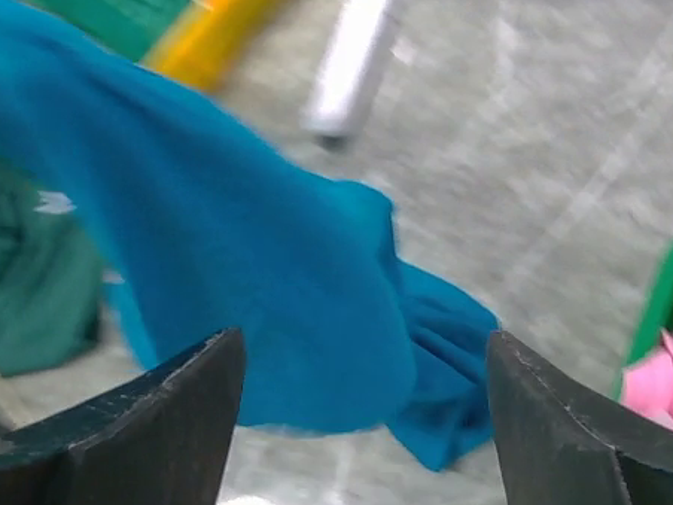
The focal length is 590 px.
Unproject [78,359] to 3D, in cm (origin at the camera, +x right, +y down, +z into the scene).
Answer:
(-22.1, 9.3, 51.6)

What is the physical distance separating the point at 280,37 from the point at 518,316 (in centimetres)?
36.6

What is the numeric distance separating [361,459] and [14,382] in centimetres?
33.5

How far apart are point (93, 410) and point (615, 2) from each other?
1.643ft

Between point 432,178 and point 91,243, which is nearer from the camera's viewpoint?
point 432,178

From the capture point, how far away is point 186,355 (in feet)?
0.405

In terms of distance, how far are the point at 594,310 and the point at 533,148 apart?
0.134 meters

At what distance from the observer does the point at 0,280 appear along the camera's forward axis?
1.823 ft

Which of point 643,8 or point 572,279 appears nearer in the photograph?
point 572,279

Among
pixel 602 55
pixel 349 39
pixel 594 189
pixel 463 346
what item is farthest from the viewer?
pixel 349 39

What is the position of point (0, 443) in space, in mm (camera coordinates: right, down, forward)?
(-45, 26, 81)

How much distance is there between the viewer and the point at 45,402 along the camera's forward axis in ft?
1.676

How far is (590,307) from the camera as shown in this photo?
1.211 feet

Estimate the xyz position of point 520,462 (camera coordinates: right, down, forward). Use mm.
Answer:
(35, 40, 109)

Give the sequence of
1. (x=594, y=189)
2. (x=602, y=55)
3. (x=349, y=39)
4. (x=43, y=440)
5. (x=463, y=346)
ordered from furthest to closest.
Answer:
(x=349, y=39), (x=602, y=55), (x=594, y=189), (x=463, y=346), (x=43, y=440)

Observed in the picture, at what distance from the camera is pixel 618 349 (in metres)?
0.352

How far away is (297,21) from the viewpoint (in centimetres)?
58.4

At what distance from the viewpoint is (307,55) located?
559 mm

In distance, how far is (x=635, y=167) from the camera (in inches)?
15.56

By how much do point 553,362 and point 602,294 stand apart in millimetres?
56

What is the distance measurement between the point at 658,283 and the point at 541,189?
132 millimetres

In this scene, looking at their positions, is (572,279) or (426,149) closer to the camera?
(572,279)

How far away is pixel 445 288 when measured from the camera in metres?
0.405
